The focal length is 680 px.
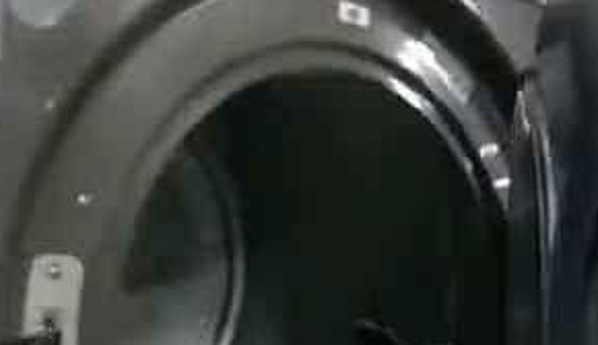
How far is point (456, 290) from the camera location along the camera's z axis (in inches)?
24.63

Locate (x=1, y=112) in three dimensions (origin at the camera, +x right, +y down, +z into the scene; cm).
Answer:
(-17.3, -3.5, 37.5)

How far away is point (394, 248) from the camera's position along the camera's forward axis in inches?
24.37

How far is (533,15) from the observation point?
72.5cm

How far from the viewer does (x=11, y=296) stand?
374 mm

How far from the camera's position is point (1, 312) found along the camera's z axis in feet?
1.211

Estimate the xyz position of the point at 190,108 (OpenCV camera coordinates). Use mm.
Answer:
(-77, -45, 471)

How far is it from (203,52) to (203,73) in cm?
1.4

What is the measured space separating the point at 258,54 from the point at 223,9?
0.045m

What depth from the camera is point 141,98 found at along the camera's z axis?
1.443ft

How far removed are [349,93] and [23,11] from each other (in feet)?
0.909

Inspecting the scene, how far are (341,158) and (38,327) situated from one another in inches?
11.74

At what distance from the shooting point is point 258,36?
0.504m

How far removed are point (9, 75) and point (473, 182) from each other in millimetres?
404

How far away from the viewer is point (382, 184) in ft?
2.002

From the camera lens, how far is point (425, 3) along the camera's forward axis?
615mm

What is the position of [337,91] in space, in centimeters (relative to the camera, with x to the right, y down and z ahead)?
(2.8, -6.5, 56.7)
